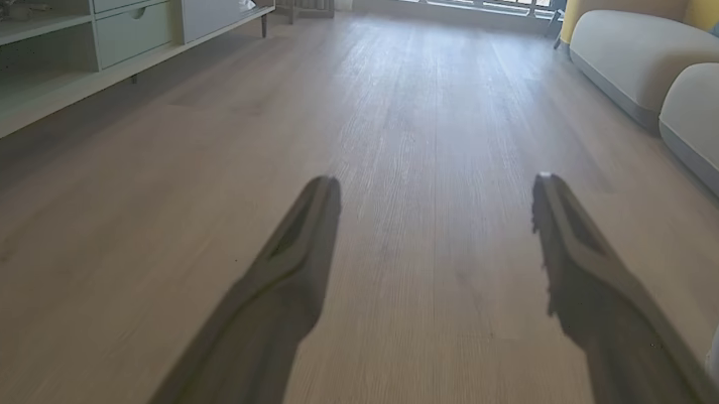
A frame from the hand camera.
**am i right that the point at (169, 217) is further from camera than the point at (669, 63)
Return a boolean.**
false

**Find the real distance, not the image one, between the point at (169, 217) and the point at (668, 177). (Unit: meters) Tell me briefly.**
roughly 1.39 metres

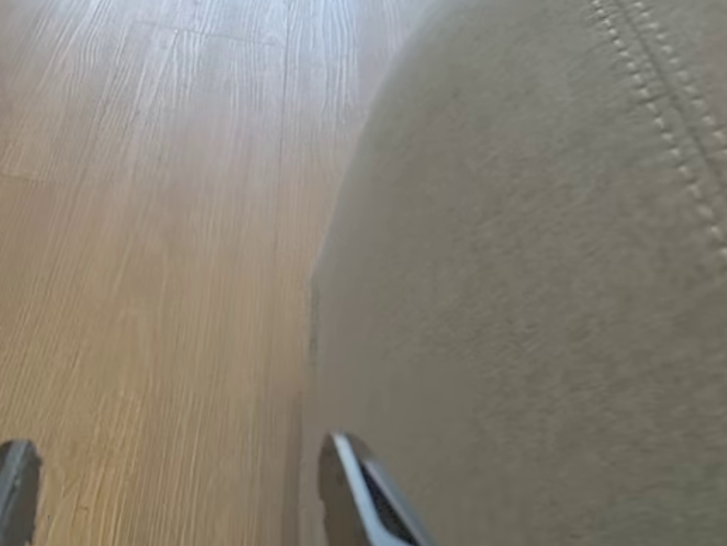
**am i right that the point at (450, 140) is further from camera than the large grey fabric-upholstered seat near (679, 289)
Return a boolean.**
true

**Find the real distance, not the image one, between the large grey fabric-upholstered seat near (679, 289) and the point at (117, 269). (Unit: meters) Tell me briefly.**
roughly 0.47 metres

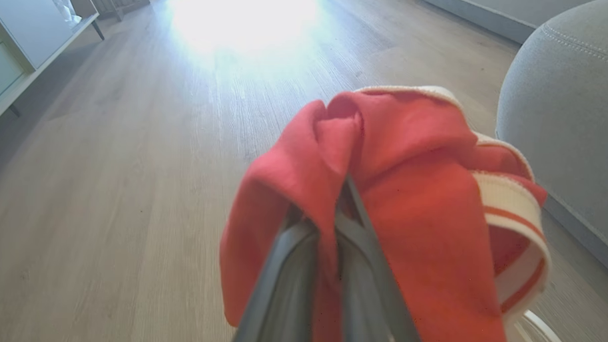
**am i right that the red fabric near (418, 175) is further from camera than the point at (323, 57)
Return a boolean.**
false

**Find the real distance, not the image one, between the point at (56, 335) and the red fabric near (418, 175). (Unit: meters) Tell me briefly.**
roughly 0.84 metres

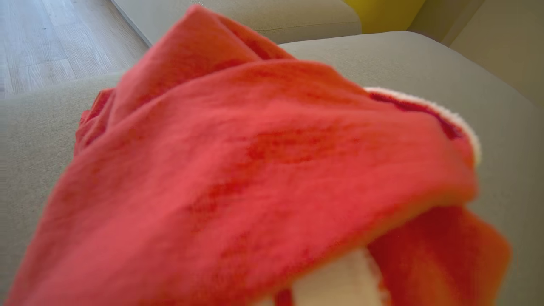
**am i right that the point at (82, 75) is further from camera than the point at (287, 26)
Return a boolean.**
true

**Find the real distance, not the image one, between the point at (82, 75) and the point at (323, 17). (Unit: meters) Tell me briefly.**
roughly 0.89 metres

